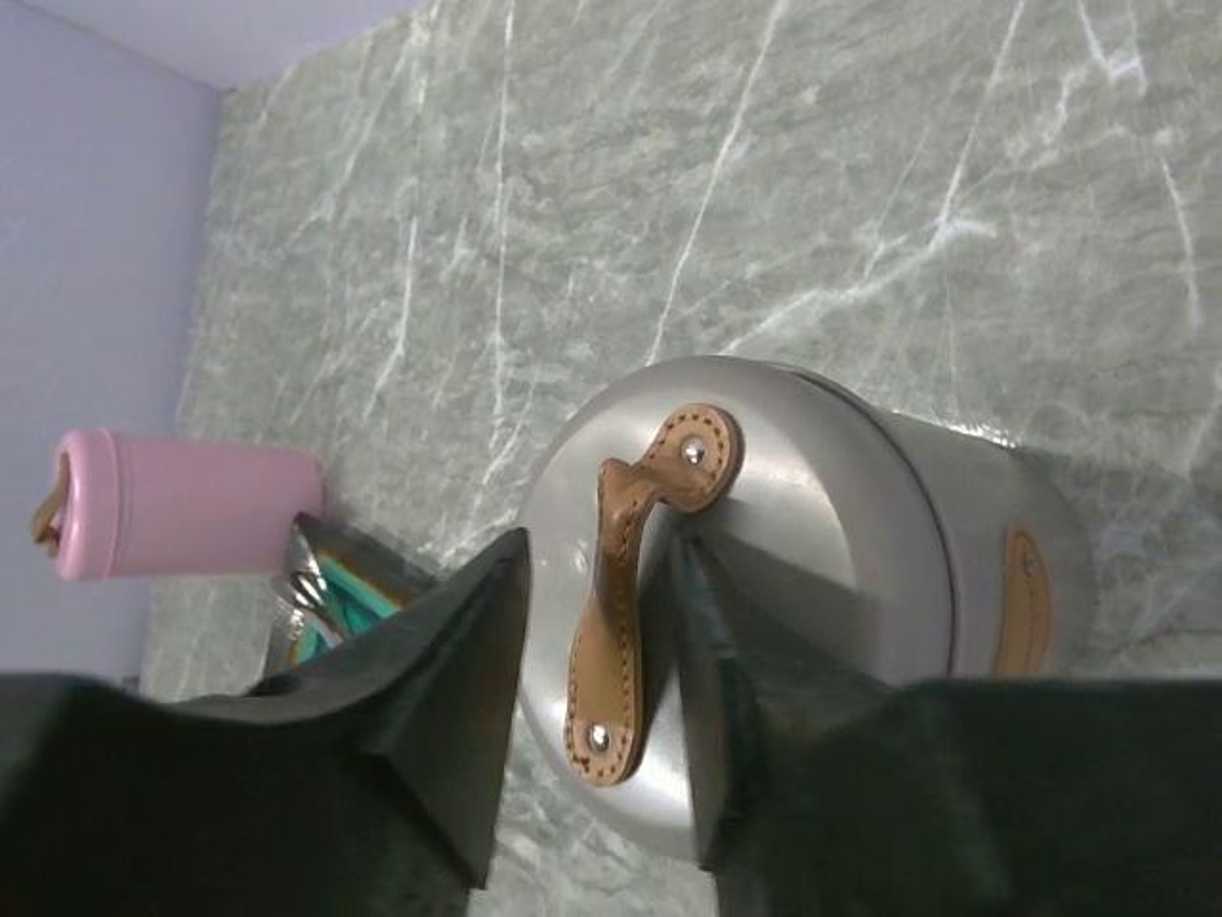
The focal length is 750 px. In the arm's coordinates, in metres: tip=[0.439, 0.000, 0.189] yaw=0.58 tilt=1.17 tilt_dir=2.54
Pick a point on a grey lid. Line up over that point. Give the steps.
Grey lid: at (825, 497)
Going straight down, the gripper lands at: (598, 547)
Error right in the image: about 0.041 m
Error up in the image: about 0.009 m
Image right, in the arm's axes = (cos(yaw), sin(yaw)) = (cos(0.58), sin(0.58)) = (0.836, 0.548)
Image up, in the arm's axes = (-sin(yaw), cos(yaw)) = (-0.548, 0.836)
Move = error right * image right + error up * image up = 0.041 * (0.836, 0.548) + 0.009 * (-0.548, 0.836) = (0.029, 0.030) m
Target = tip + move = (0.439, 0.000) + (0.029, 0.030) = (0.468, 0.030) m
Distance to move = sqrt(0.029^2 + 0.030^2) = 0.042 m
Lined up before moving (within 0.02 m)? 0.042 >= 0.02, so no
